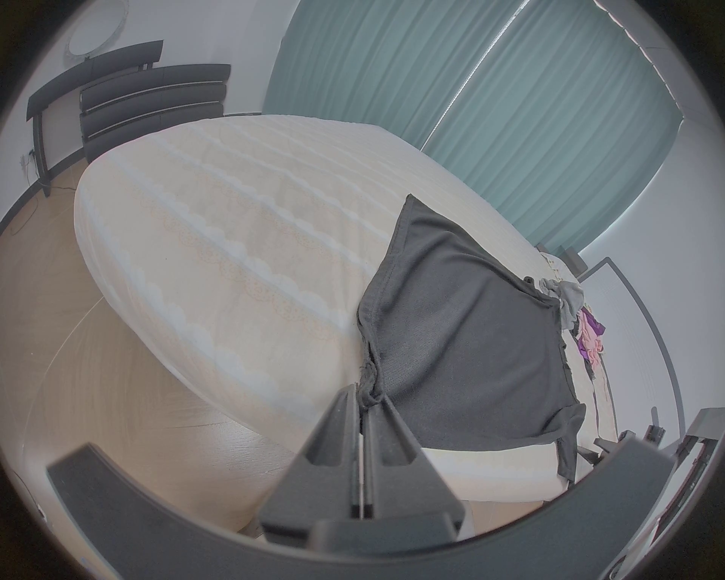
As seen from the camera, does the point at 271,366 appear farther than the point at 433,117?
No

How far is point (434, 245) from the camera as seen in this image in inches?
11.20

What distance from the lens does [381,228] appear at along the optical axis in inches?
11.02

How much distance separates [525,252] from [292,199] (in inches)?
42.01

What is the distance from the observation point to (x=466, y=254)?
310mm

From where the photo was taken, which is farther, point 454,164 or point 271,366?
point 454,164

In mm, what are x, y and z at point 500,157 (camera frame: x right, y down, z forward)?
(1073, -1022, 1129)

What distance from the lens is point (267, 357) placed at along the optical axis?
0.13 m

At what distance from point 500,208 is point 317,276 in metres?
1.82

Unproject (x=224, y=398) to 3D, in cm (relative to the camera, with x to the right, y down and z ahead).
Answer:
(-10.4, 8.3, 11.9)

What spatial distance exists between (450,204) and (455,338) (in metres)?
0.50

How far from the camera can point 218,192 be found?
0.18m

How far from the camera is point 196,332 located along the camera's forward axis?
115mm

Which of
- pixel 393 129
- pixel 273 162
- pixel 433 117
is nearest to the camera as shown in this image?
pixel 273 162

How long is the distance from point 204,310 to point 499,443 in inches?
12.14

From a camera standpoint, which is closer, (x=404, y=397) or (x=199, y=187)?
(x=404, y=397)

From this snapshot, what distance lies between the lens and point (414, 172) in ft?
1.99

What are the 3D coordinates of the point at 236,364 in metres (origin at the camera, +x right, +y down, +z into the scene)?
(-0.087, 0.052, 0.118)

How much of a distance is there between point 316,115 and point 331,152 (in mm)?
1735

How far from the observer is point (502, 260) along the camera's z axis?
1.590 feet

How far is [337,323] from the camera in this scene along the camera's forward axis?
0.17 meters

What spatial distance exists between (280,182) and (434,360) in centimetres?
29.1

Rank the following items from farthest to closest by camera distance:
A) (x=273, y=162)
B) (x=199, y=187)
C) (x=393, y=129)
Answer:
(x=393, y=129)
(x=273, y=162)
(x=199, y=187)
